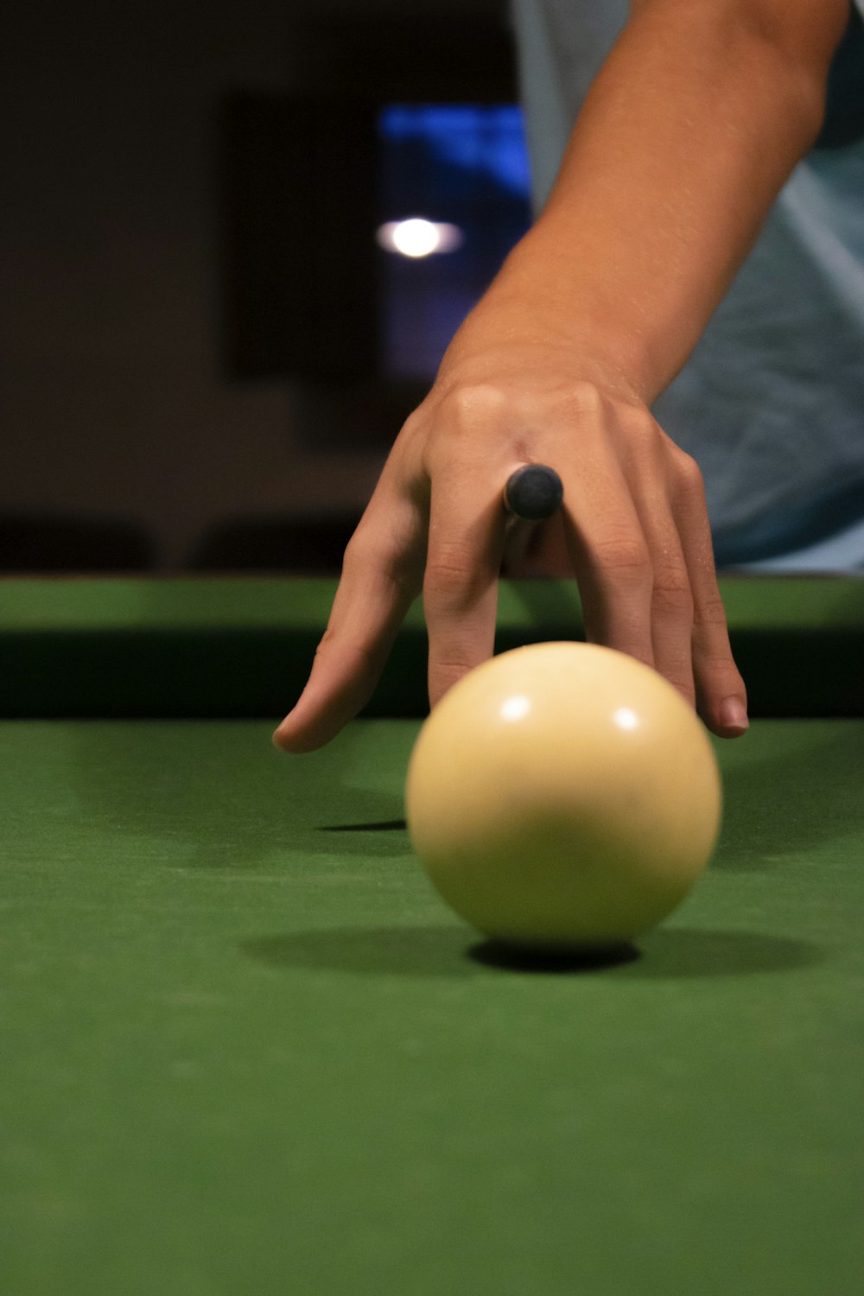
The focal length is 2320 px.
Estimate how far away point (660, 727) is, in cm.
43.0
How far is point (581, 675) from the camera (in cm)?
43.4
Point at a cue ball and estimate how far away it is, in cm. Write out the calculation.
Position in the image: (563, 796)
Edges: (409, 780), (719, 814)
Span in the image = sqrt((719 - 409)^2 + (814 - 780)^2) = 312 px
Physical span ≈ 5.7 cm
Distance from the camera = focal length * physical span / span in the image = 2320 * 5.7 / 312 = 42.4 cm
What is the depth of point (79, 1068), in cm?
36.8
